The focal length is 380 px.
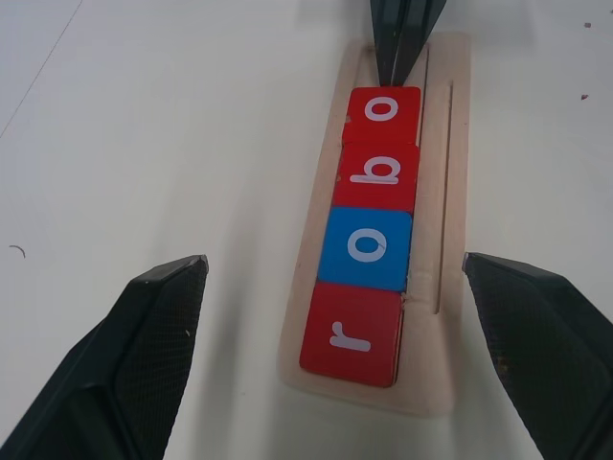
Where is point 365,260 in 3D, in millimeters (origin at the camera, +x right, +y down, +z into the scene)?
(19, 9, 120)

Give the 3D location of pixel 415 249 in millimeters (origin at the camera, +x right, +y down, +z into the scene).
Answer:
(36, 6, 128)

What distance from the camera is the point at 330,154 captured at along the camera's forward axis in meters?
0.16

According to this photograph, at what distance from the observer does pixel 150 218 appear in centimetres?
17.5

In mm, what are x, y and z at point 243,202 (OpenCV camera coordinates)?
(-27, -12, 165)

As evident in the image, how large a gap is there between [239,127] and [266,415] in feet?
0.42

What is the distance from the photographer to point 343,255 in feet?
0.40

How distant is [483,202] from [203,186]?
118mm

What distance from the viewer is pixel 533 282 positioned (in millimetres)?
73

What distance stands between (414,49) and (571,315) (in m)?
0.12

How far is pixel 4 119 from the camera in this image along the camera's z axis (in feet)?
0.79

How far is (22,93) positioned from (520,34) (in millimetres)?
296

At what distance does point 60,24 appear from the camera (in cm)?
27.5

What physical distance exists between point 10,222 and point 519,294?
0.23 meters

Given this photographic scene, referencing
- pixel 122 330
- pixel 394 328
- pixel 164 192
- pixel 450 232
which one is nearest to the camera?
pixel 122 330

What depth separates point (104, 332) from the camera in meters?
0.06

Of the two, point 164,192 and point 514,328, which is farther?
point 164,192

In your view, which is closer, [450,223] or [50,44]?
[450,223]

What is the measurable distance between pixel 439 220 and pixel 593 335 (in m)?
0.08

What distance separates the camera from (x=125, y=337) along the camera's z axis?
0.208 ft

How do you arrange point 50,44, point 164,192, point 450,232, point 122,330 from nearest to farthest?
point 122,330, point 450,232, point 164,192, point 50,44

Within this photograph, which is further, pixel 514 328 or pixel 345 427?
pixel 345 427

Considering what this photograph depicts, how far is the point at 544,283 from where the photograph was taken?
73 millimetres
